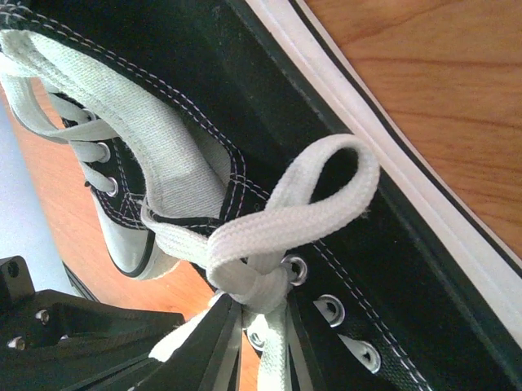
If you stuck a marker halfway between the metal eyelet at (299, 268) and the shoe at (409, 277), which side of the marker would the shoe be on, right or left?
Right.
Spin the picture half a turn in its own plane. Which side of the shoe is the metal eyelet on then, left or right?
Right.
